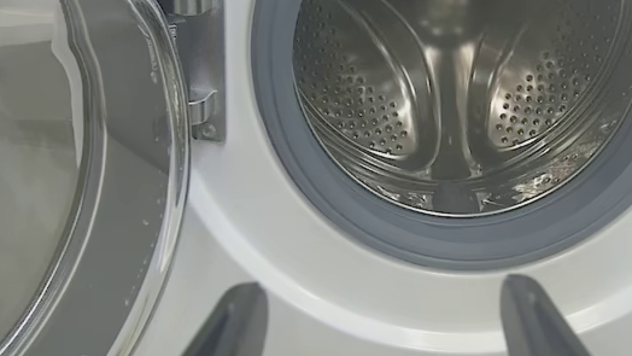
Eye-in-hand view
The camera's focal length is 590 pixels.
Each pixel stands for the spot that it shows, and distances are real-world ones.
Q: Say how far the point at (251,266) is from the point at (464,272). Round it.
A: Roughly 18 centimetres.
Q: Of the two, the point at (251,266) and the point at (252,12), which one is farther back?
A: The point at (251,266).
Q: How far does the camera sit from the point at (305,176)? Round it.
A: Roughly 47 centimetres.
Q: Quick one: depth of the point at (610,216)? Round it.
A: Roughly 46 centimetres.
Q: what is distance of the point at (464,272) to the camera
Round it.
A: Roughly 50 centimetres.
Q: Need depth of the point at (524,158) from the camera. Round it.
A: Roughly 46 centimetres.
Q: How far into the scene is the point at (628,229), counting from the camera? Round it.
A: Roughly 46 centimetres.
